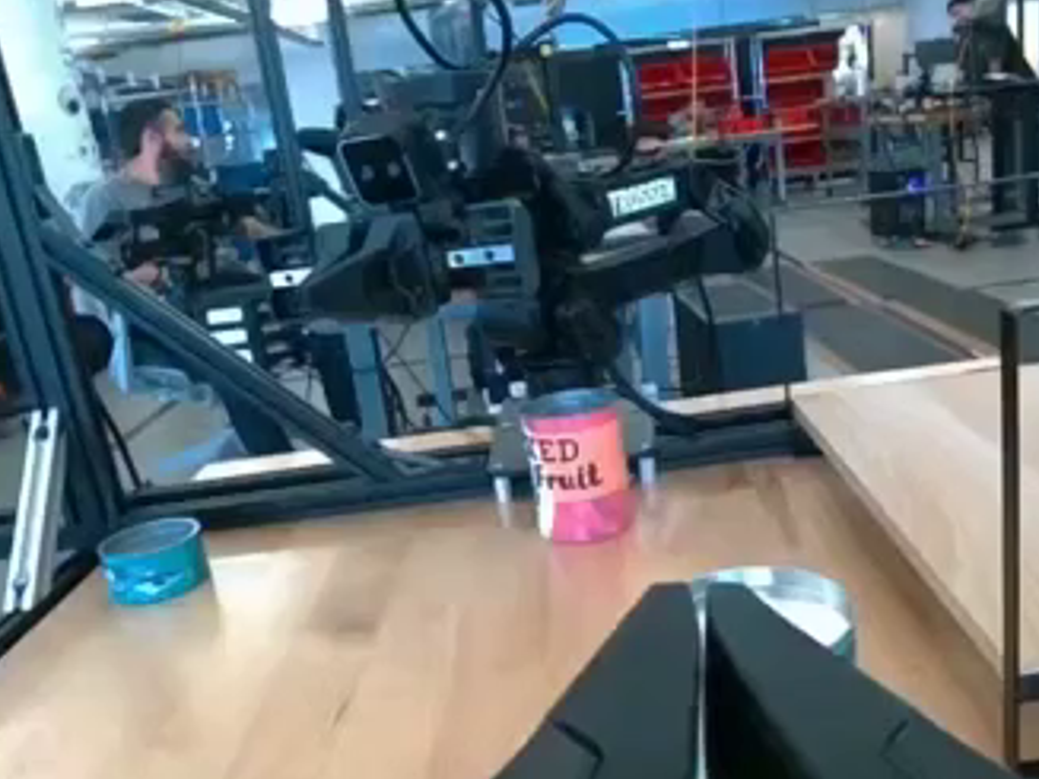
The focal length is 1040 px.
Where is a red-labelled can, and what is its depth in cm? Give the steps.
Location: (586, 494)
Opposite edges: (567, 394), (592, 541)
Apparent size = √((592 - 567)² + (541 - 394)²) = 149 px
Physical size ≈ 9.5 cm
Distance from the camera = focal length · physical size / apparent size = 1040 · 9.5 / 149 = 66.3 cm
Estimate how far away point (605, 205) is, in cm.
66.2
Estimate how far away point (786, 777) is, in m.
0.07
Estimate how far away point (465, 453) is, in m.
0.82
